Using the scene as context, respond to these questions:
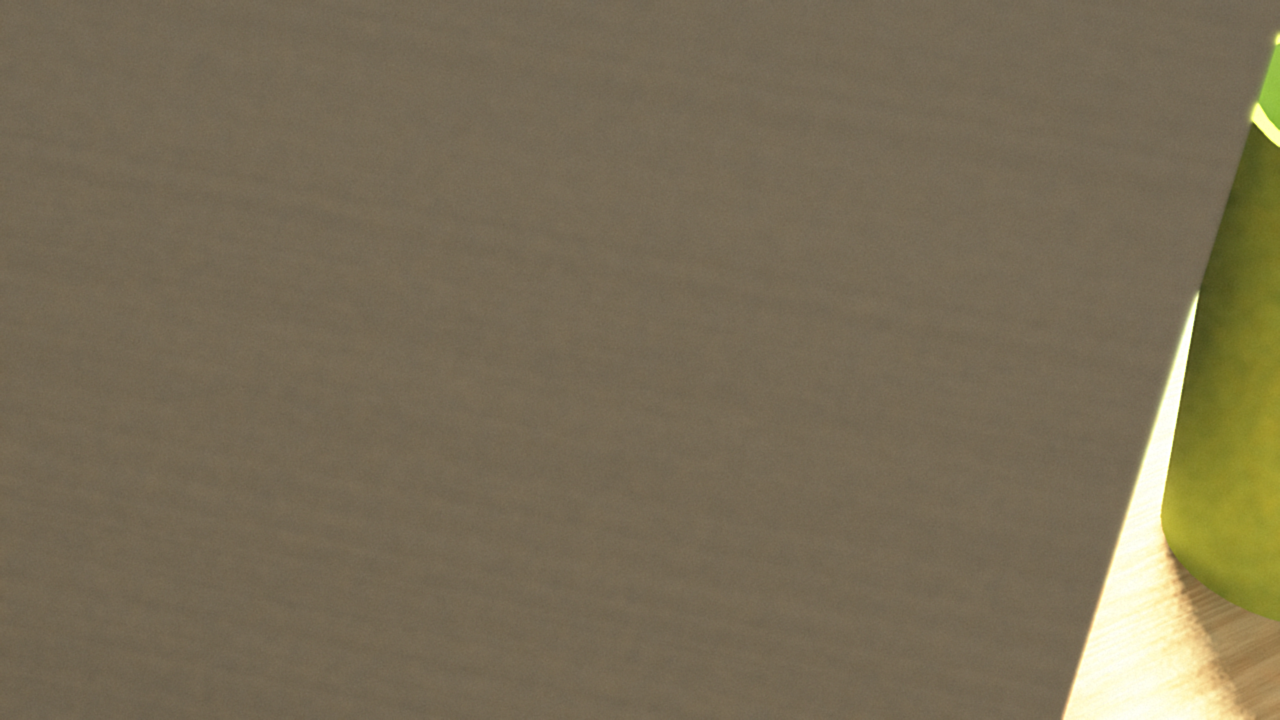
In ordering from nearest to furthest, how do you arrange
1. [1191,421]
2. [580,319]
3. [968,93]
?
[968,93] → [580,319] → [1191,421]

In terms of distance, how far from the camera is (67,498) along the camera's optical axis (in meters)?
0.24

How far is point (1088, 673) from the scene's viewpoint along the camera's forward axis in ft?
1.29

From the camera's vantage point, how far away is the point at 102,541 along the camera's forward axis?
0.788 feet

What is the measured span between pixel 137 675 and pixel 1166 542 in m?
0.25

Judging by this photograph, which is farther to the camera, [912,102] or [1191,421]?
[1191,421]

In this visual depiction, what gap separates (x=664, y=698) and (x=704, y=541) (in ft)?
0.09

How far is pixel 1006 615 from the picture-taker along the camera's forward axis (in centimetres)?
21.8

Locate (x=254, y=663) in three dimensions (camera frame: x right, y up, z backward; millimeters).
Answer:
(-48, -38, -248)

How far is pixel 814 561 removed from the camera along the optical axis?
8.63 inches

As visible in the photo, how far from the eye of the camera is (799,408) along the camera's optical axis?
0.21m

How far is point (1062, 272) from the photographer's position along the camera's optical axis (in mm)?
191

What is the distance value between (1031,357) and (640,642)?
6.2 centimetres

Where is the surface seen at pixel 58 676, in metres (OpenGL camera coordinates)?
(-0.076, -0.041, -0.257)

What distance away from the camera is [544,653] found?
0.775 feet

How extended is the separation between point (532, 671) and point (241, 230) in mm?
66

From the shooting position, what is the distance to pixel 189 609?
244 mm

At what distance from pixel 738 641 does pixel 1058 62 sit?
0.08 m

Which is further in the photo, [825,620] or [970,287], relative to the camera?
[825,620]

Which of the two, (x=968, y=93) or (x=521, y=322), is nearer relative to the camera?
(x=968, y=93)

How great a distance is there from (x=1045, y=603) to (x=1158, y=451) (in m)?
0.25

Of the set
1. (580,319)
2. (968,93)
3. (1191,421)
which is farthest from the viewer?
(1191,421)

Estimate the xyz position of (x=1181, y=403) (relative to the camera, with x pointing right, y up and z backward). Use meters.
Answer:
(0.113, -0.009, -0.412)
